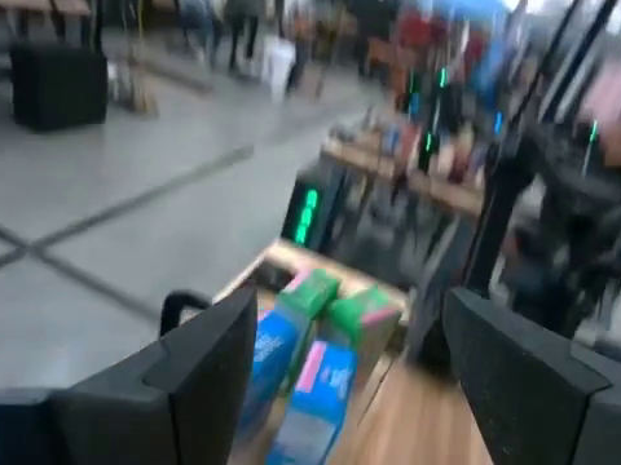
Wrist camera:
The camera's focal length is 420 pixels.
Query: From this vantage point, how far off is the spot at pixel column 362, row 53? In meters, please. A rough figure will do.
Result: That's 4.74 m.
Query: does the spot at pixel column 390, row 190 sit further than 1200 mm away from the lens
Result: Yes.
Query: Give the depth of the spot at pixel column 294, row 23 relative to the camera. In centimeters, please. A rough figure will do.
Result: I'd estimate 478 cm.
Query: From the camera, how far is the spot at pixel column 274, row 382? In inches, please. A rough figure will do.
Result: 14 in.
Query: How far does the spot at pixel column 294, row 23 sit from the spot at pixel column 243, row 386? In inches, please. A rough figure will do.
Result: About 208 in.
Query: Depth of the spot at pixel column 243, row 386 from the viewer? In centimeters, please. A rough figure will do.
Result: Roughly 9 cm from the viewpoint.
